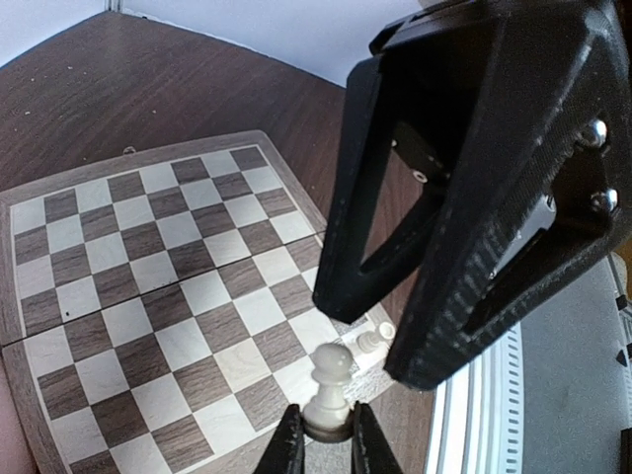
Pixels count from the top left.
which is deeper pixel column 562, row 378 or pixel column 352, row 390
pixel column 562, row 378
How far back is pixel column 567, row 372 relative to pixel column 242, row 296, as seen by the camera, in cm? Leave out the unit.
11.3
Of the two, pixel column 144, row 397 and pixel column 190, row 320, which is closest to the camera?
pixel column 144, row 397
Does the gap between the lens and pixel column 329, row 447 exceed 30 cm? Write 1 for yes and 0 for no.
0
Compute the norm of the vector from pixel column 190, row 320 to pixel column 144, row 397. Measure in cm. Leave out the unit.
6.2
